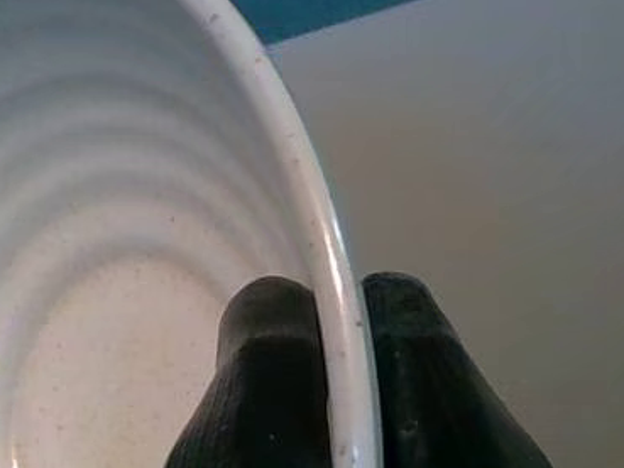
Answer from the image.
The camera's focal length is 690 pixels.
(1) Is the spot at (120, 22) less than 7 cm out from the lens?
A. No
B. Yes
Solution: A. No
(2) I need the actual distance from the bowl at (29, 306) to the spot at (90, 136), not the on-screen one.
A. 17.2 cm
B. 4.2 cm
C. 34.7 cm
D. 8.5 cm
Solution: B. 4.2 cm
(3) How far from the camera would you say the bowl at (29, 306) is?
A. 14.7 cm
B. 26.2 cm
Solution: A. 14.7 cm
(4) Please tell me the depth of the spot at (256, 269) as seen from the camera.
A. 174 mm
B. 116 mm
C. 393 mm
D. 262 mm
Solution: B. 116 mm
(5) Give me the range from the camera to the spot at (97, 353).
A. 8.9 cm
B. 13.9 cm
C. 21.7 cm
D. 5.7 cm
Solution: B. 13.9 cm
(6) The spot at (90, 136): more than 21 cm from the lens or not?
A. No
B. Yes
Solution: A. No
